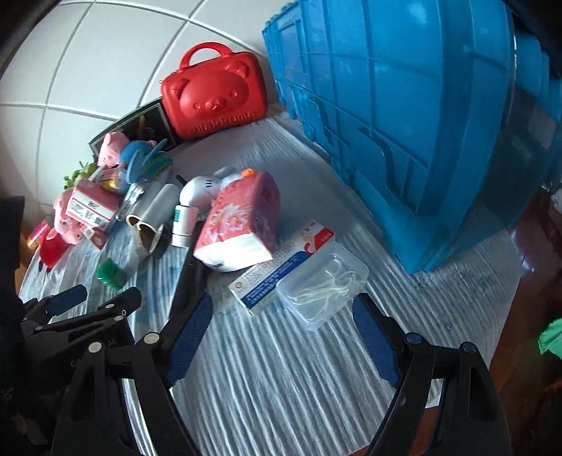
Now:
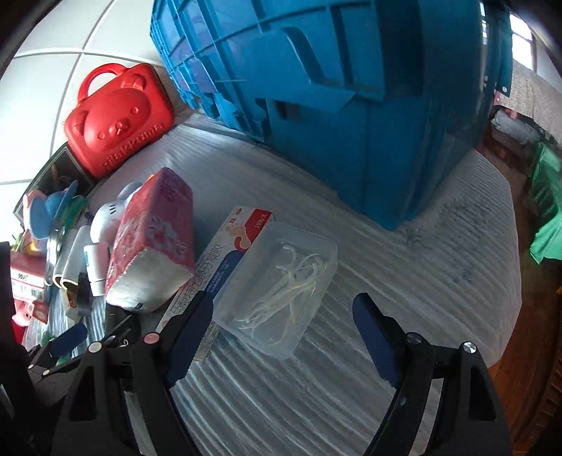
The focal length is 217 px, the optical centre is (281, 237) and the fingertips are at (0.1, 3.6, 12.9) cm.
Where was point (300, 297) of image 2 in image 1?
[334, 296]
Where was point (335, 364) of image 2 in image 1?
[341, 348]
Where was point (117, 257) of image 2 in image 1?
[219, 229]
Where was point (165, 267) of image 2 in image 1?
[257, 248]
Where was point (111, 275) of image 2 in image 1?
[207, 238]
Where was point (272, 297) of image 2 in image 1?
[317, 290]
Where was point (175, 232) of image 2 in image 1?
[268, 226]
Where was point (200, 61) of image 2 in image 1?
[314, 103]
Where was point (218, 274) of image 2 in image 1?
[287, 263]
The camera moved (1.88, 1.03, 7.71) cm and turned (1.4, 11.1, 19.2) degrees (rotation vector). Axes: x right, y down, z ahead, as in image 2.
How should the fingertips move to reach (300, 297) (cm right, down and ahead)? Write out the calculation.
In image 1: (334, 296)
Lens distortion: small
Without the rotation = (334, 296) rotated by (-1.4, -11.1, -19.2) degrees = (309, 286)
Disparity in y = 286 - 297 = -11 px
Pixels from centre = 286 - 237 = 49 px
Depth = (focal length * move down - pixels from centre * move ahead) / disparity = (217 * 1.03 - 49 * 7.71) / (-11) = (223.51 - 377.79) / (-11) = -154.28 / (-11) = 14.0 cm
Right of the camera = (x - centre x) * depth / focal length = (300 - 281) * 14.0 / 217 = 1.2 cm
Down from the camera = (y - centre y) * depth / focal length = (297 - 237) * 14.0 / 217 = 3.9 cm
Offset = (right, down, depth) - fingertips = (1.2, 3.9, 14.0) - (0.1, 3.6, 12.9) = (1.1, 0.3, 1.1) cm
Between the fingers? maybe
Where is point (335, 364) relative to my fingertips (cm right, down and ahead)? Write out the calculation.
In image 1: (341, 348)
Lens distortion: too large to triangulate
Estimated depth ~ 12.0 cm
Right of the camera ~ 3.6 cm
Down from the camera ~ 8.3 cm
Offset = (right, down, depth) - fingertips = (3.6, 8.3, 12.0) - (0.1, 3.6, 12.9) = (3.5, 4.7, -0.9) cm
Between the fingers? no
